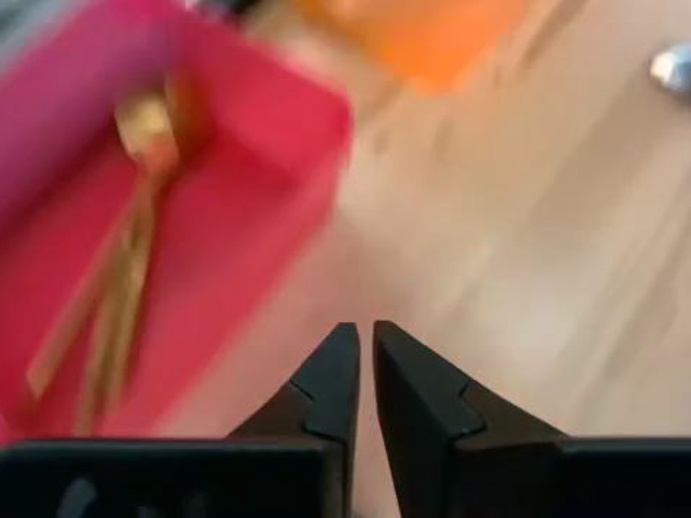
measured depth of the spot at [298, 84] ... 0.177 metres
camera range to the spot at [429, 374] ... 0.077 metres
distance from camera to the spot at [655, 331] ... 0.204 metres
